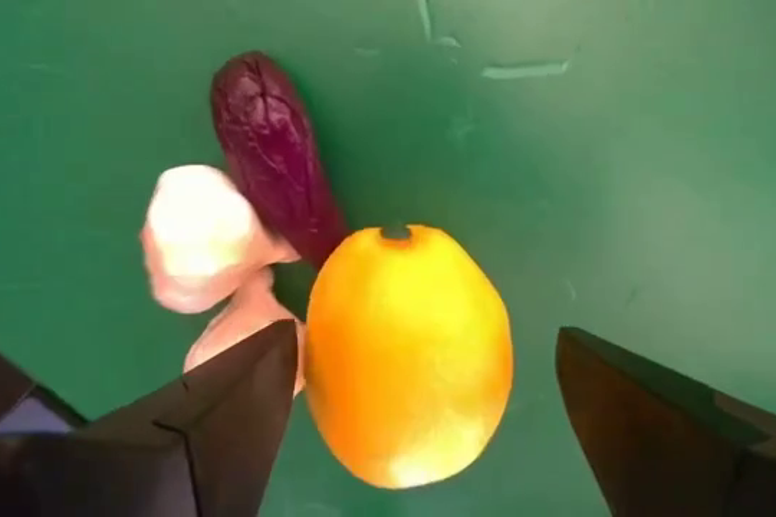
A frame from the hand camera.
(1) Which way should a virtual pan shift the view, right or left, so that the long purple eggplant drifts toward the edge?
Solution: right
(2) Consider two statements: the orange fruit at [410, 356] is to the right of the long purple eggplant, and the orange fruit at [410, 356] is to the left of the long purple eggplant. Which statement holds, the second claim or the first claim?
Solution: the first claim
